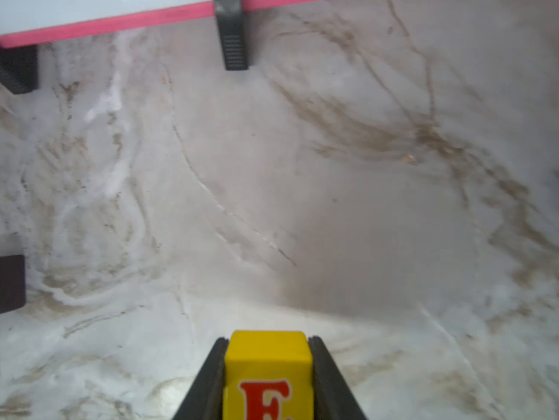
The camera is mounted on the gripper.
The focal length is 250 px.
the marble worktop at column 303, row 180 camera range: 13.3 cm
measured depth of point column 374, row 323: 12.7 cm
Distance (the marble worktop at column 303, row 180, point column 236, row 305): 7.3 cm
